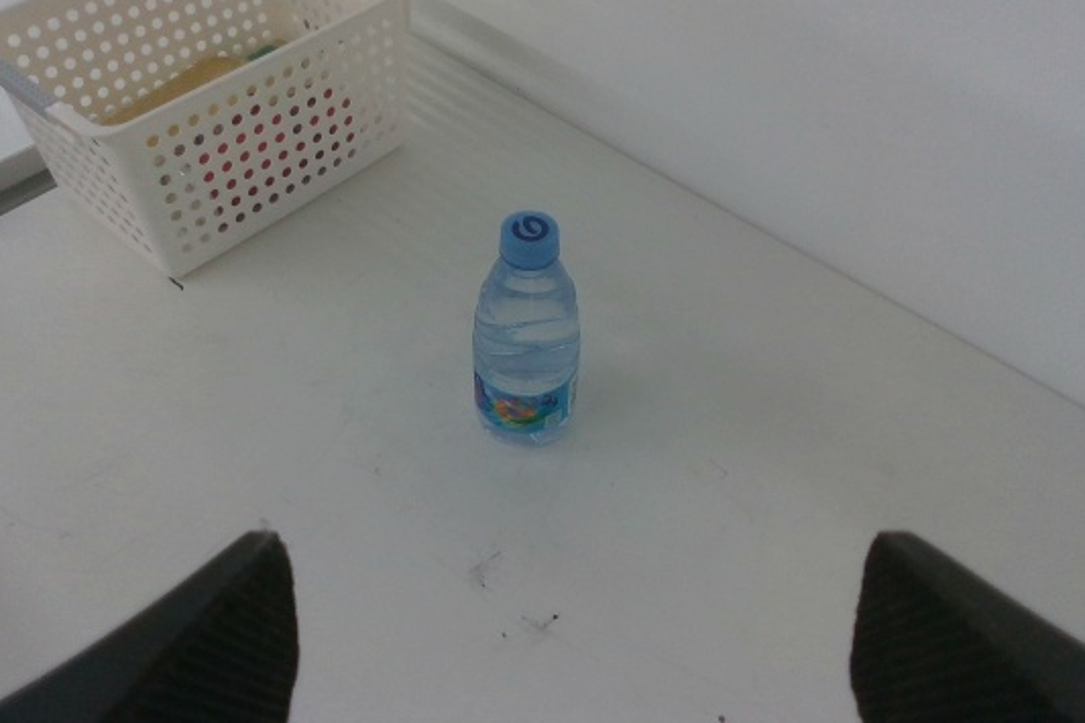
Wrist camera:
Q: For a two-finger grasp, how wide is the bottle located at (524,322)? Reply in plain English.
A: The bottle located at (524,322) is roughly 58 millimetres across.
